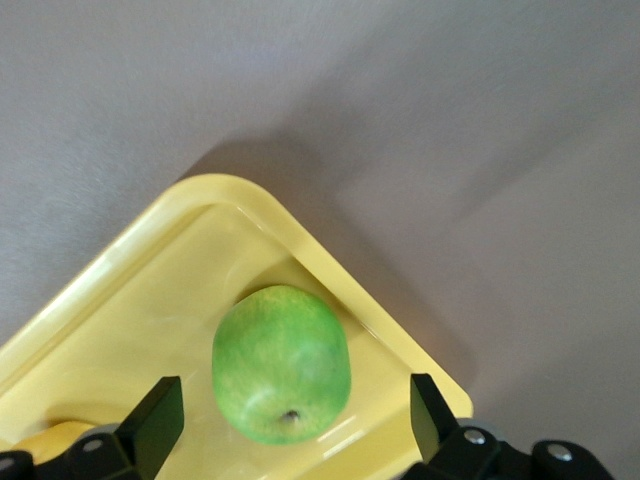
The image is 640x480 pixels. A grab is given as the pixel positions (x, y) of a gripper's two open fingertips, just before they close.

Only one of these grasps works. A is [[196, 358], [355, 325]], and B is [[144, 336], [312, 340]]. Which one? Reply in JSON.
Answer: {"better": "A", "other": "finger_hits_object"}

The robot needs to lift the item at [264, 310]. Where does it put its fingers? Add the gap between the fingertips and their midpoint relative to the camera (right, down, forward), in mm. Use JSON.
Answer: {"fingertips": [[197, 365], [360, 353]], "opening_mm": 90, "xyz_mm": [-23, 65, 213]}

